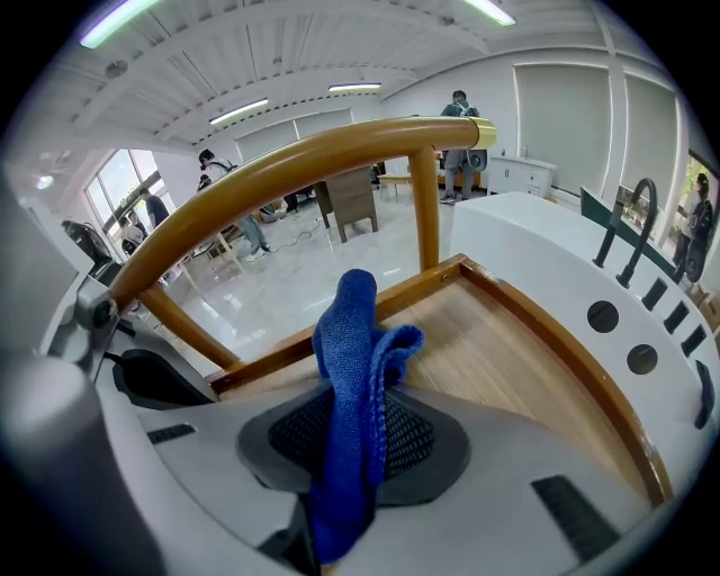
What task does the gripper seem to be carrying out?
Wiping wooden furniture with a cloth
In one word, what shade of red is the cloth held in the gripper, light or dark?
Blue
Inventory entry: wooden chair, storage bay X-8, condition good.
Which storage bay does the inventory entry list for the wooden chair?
The wooden chair is listed in storage bay X-8.
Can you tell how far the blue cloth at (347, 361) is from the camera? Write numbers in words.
ten centimetres
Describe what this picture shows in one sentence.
A fisheye view shows a gripper with a blue cloth by a piece of wooden furniture, in a bright white room with several people in the background.
